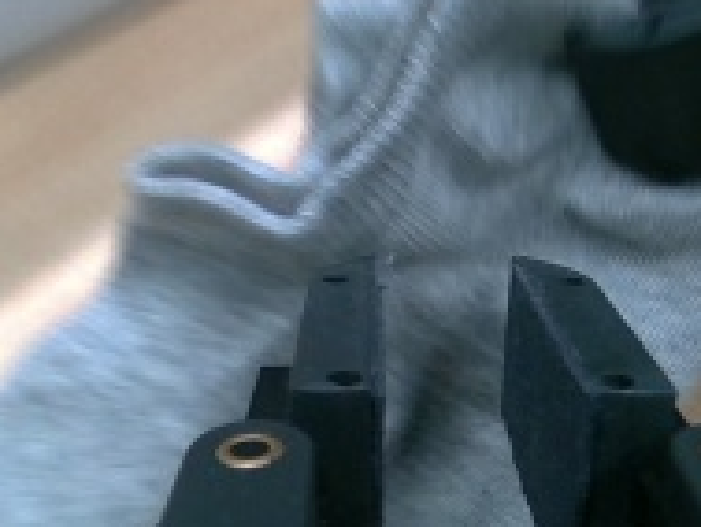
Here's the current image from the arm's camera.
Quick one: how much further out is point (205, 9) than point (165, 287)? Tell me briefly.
Around 0.067 m deeper.
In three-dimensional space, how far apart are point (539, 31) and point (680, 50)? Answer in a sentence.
The distance is about 0.017 m.
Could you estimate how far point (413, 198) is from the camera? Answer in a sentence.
I'd estimate 0.102 m.
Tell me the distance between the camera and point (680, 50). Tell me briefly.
0.094 m or so.
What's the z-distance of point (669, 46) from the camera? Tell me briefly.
Approximately 0.094 m.
